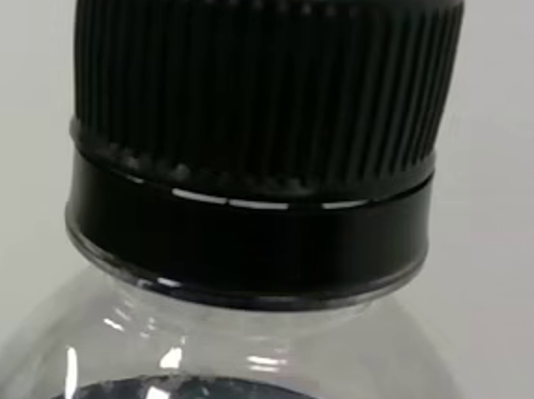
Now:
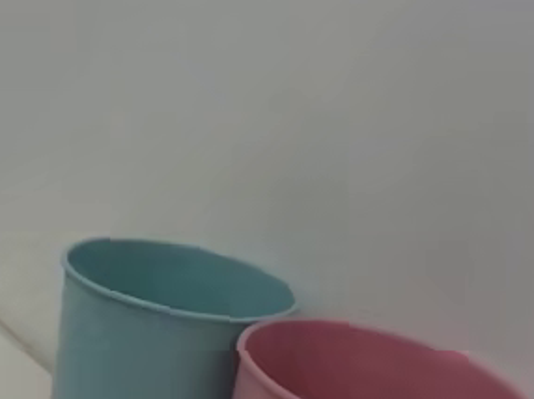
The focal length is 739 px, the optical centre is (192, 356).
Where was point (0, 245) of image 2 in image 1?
out of view
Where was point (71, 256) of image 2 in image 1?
out of view
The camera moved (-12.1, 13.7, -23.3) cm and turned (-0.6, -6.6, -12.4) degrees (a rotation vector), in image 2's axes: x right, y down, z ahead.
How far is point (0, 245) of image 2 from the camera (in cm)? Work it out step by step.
In image 1: out of view, so can't triangulate
Depth by eye ≈ 90.1 cm
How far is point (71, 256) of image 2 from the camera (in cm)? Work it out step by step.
In image 1: out of view, so can't triangulate
Depth by eye ≈ 50.5 cm
